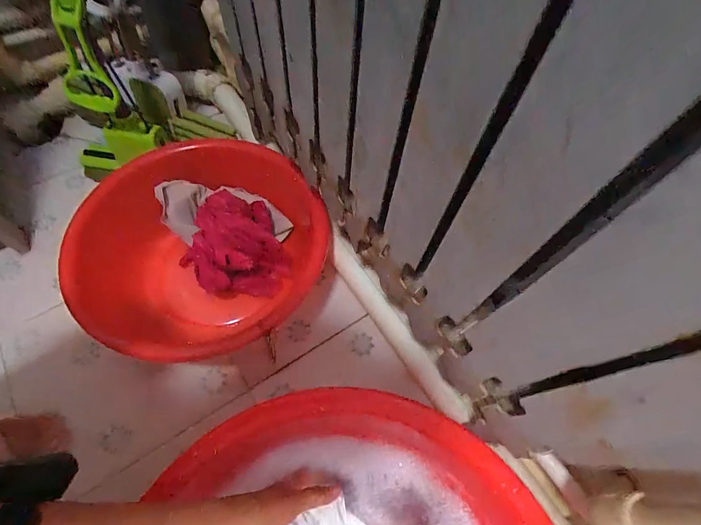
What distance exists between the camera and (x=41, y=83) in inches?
30.61

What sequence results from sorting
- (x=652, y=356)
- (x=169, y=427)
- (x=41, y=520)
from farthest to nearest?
(x=169, y=427) → (x=41, y=520) → (x=652, y=356)

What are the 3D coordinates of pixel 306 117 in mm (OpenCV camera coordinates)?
(-55, -182, 443)

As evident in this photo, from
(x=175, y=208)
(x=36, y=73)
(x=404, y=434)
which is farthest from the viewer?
(x=36, y=73)

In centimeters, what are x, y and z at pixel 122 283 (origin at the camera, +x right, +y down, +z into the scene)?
(-33.4, 3.0, 52.0)

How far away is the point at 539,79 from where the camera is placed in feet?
0.511

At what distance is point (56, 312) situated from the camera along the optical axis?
1.958 ft

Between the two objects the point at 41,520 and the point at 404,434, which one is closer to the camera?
the point at 41,520

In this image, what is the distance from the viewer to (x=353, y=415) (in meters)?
0.403

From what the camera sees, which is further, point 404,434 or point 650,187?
point 404,434

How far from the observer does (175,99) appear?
66.4 cm

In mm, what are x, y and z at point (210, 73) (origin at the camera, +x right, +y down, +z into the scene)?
(-297, -401, 751)

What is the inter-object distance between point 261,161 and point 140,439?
1.538 ft

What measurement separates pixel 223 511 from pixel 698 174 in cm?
39.7

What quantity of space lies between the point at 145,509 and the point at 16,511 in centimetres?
8.6

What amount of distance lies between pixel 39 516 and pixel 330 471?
0.262 meters

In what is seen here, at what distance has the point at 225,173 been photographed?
630 millimetres

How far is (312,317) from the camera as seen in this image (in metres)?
0.603

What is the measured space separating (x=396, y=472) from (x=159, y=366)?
1.305ft

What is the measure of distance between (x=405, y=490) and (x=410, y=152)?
1.244 ft

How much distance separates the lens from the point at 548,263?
19.9 cm

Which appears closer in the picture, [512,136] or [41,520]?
[512,136]

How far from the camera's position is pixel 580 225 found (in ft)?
0.563
